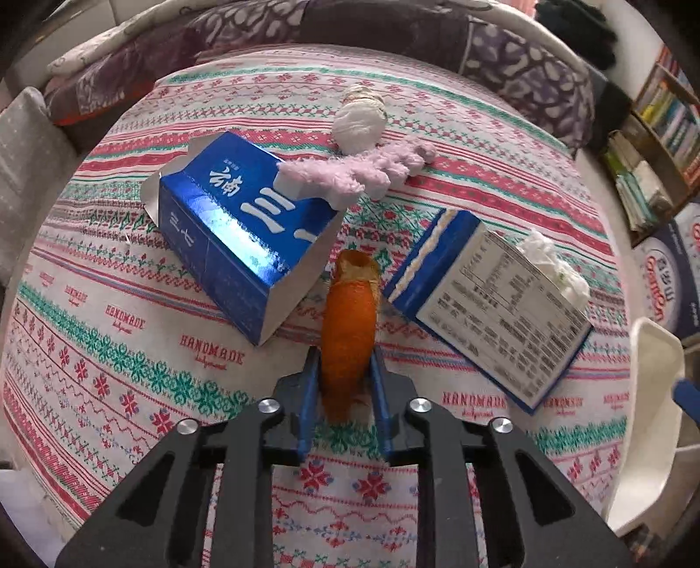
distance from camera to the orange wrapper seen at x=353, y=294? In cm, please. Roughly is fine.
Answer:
approximately 12 cm
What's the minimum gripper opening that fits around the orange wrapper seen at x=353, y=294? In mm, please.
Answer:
approximately 22 mm
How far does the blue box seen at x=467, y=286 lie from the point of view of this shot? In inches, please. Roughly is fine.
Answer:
approximately 4 in
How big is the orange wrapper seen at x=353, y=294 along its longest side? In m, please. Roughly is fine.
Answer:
approximately 0.08 m
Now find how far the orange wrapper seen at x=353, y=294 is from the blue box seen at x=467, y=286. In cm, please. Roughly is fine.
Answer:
approximately 5 cm
